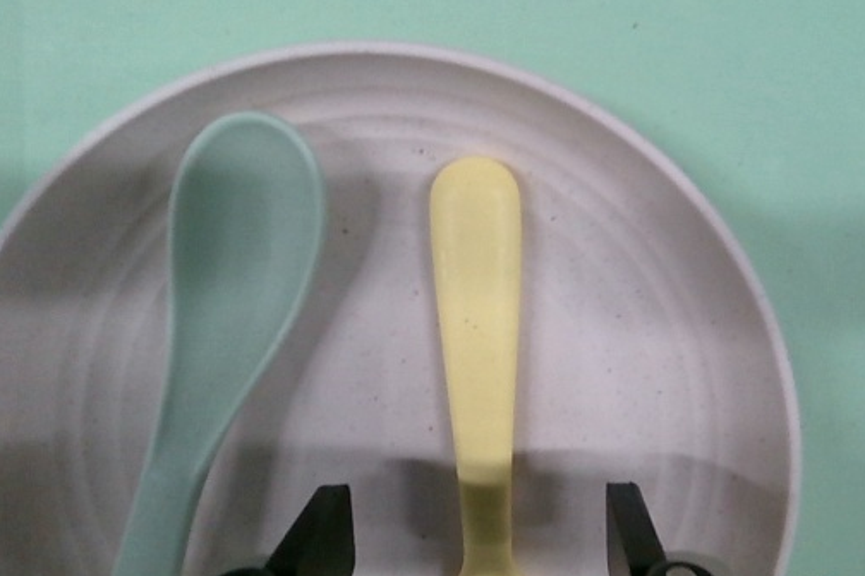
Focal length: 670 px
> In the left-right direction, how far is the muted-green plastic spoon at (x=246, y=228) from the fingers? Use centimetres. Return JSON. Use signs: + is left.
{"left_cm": 5.6}
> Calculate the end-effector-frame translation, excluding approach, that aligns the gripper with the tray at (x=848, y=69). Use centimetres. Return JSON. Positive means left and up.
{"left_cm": -9.5, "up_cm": 11.0}
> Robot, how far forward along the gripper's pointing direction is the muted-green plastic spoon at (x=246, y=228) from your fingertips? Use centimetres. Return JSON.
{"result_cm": 0.6}
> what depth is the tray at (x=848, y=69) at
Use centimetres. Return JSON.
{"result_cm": 17.0}
